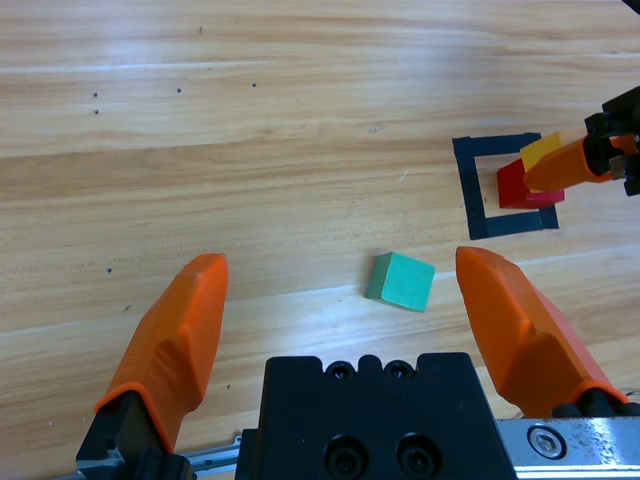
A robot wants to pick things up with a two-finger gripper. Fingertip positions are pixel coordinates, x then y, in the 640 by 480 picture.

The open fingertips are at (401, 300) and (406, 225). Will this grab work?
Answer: No

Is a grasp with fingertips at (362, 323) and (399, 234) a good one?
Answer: Yes

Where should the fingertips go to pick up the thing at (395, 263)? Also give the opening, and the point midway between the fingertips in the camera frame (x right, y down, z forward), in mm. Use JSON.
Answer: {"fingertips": [[374, 317], [411, 248]], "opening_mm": 72, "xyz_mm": [66, 35, 350]}

